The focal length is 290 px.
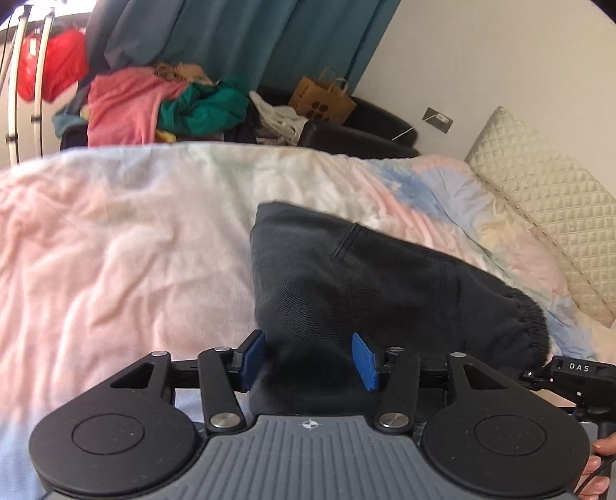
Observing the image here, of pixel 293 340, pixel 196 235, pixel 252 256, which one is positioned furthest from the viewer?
pixel 196 235

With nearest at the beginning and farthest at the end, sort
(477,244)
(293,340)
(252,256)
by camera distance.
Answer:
(293,340) → (252,256) → (477,244)

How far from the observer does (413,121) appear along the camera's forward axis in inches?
54.12

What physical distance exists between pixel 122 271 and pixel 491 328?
0.388 metres

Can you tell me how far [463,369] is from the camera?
84 millimetres

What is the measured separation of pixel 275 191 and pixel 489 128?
1126 millimetres

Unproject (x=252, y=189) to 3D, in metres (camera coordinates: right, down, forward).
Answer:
(-0.090, -0.121, 0.414)

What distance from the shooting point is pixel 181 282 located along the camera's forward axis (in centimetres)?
25.3

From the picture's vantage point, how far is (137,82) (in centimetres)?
77.7

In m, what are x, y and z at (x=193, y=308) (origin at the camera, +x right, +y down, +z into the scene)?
(-0.106, 0.035, 0.240)

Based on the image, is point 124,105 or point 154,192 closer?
point 154,192

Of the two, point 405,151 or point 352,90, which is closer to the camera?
point 405,151

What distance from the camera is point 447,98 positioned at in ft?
3.868

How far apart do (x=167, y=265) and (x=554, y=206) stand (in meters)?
1.276

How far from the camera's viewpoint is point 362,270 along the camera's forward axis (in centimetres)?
26.2

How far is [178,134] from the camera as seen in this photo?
32.17 inches

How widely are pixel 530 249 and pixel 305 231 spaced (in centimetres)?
74.8

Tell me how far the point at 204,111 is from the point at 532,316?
3.413ft

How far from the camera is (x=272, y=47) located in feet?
3.664

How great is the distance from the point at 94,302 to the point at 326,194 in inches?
15.83

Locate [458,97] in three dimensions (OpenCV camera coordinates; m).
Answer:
(0.741, -0.874, 1.131)

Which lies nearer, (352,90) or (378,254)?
(378,254)

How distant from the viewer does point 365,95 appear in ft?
5.184
